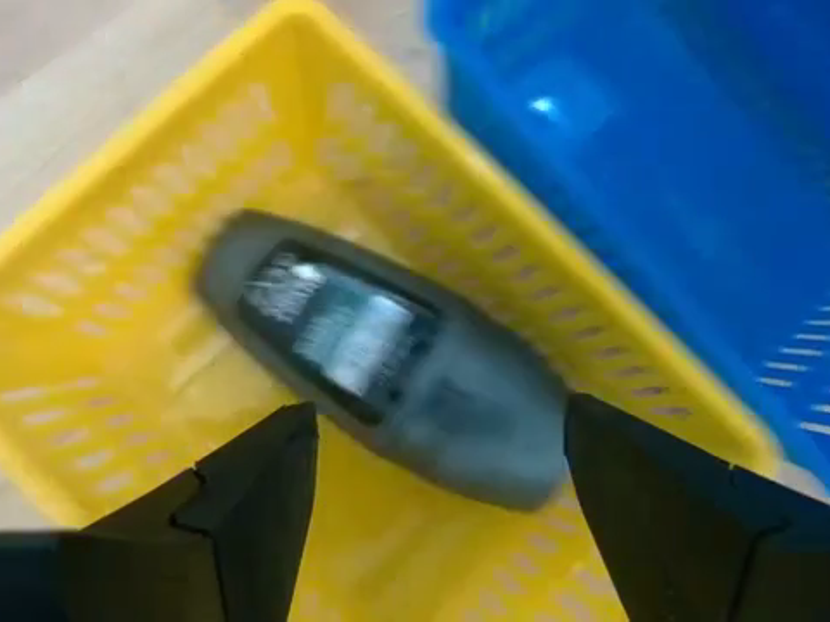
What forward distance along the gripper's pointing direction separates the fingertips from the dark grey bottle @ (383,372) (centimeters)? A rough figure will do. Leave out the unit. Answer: 2
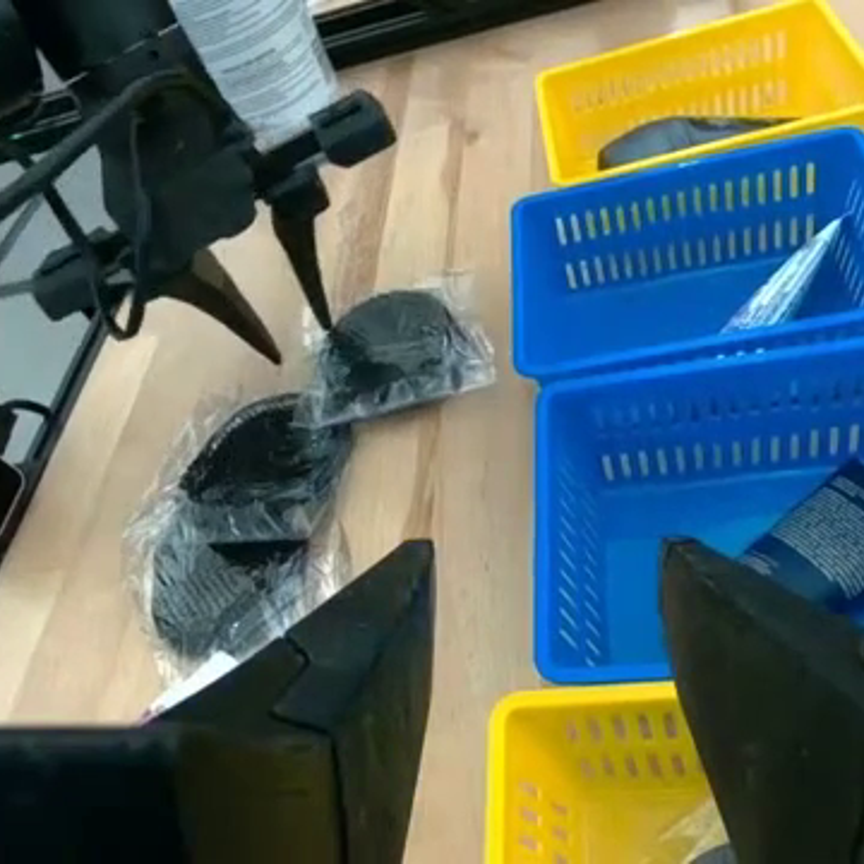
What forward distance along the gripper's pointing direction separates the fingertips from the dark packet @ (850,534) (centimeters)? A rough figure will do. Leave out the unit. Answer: 14
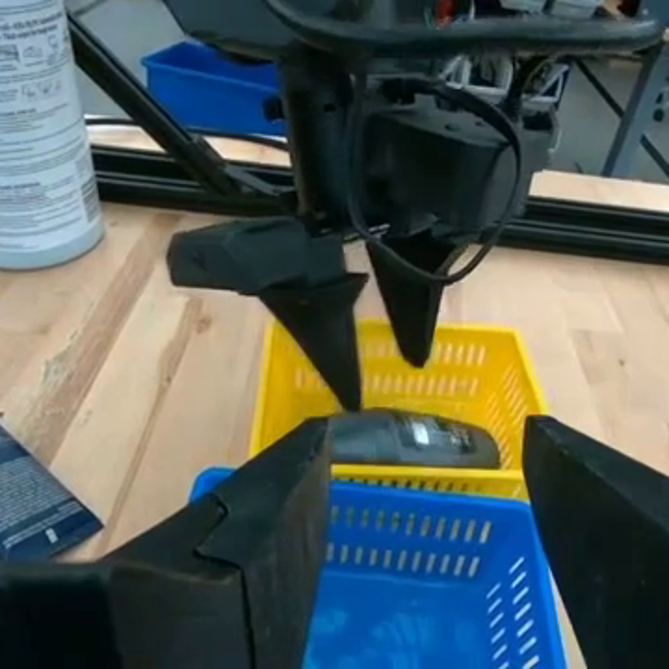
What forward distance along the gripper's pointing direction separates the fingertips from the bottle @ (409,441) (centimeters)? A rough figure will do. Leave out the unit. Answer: 18
